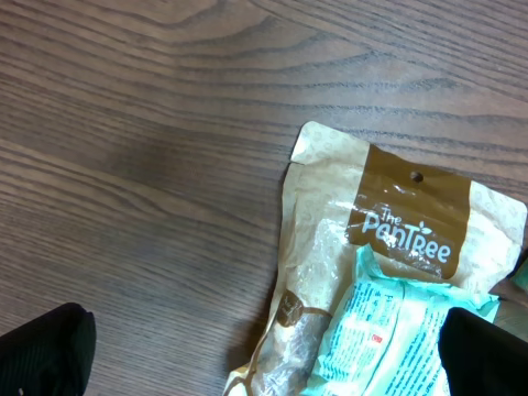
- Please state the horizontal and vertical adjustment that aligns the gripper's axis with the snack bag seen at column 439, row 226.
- Right by 11 cm, down by 3 cm.
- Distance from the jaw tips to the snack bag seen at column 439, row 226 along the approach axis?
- 11 cm.
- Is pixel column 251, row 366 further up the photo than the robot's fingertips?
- No.
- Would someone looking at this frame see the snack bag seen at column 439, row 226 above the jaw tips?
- Yes.
